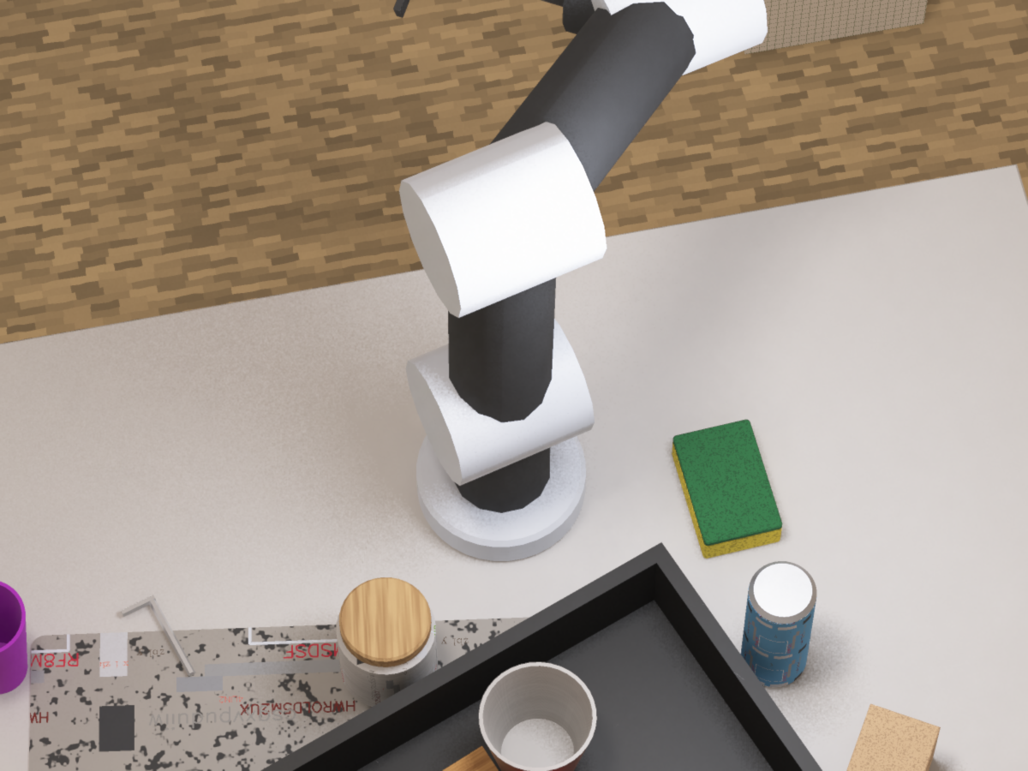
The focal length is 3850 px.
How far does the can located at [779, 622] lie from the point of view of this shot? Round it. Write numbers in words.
two hundred ninety-six centimetres

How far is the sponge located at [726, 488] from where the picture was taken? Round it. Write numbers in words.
three hundred thirteen centimetres

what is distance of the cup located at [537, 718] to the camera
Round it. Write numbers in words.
three hundred six centimetres

